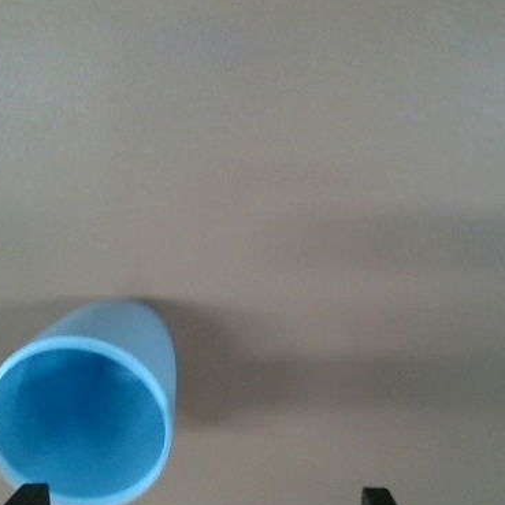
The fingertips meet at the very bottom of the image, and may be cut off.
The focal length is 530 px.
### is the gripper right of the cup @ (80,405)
Yes

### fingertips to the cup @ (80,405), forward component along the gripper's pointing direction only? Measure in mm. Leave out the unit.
127

